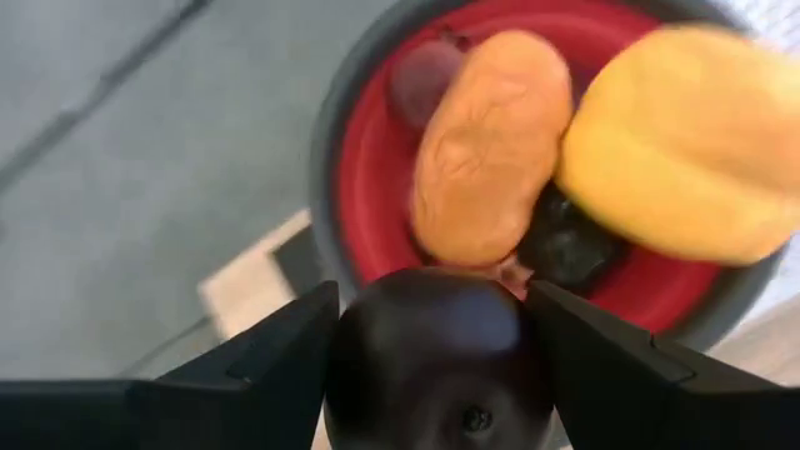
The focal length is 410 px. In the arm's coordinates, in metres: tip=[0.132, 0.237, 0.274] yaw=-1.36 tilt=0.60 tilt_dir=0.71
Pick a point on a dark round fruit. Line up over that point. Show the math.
Dark round fruit: at (436, 363)
Going straight down, the gripper lands at: (440, 300)
Error right in the picture ≈ 0.005 m
Error up in the picture ≈ -0.012 m
Picture right, in the arm's axes = (cos(yaw), sin(yaw)) = (cos(-1.36), sin(-1.36)) = (0.209, -0.978)
Picture up, in the arm's axes = (-sin(yaw), cos(yaw)) = (0.978, 0.209)
Move = error right · picture right + error up · picture up = 0.005 · (0.209, -0.978) + (-0.012) · (0.978, 0.209) = (-0.011, -0.007) m
Target = tip + move = (0.132, 0.237) + (-0.011, -0.007) = (0.121, 0.230) m
Distance to move = √((-0.011)² + (-0.007)²) = 0.013 m
Lined up before the move (within 0.02 m)? 0.013 < 0.02, so yes
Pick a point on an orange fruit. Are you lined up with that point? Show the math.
Orange fruit: at (491, 143)
Going straight down, the gripper lands at: (440, 300)
Error right in the picture ≈ 0.012 m
Error up in the picture ≈ 0.056 m
Picture right, in the arm's axes = (cos(yaw), sin(yaw)) = (cos(-1.36), sin(-1.36)) = (0.209, -0.978)
Picture up, in the arm's axes = (-sin(yaw), cos(yaw)) = (0.978, 0.209)
Move = error right · picture right + error up · picture up = 0.012 · (0.209, -0.978) + 0.056 · (0.978, 0.209) = (0.057, 0.000) m
Target = tip + move = (0.132, 0.237) + (0.057, 0.000) = (0.189, 0.237) m
Distance to move = √(0.057² + 0.000²) = 0.057 m
Lined up (within 0.02 m)? 0.057 ≥ 0.02, so no
